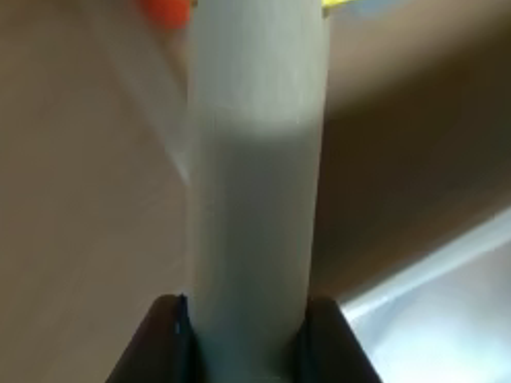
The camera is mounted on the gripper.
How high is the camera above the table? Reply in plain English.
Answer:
The camera is at 29 cm.
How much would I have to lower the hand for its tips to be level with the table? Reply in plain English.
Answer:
The tips are 20 cm up.
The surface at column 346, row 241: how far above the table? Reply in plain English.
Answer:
It's 0 cm up.
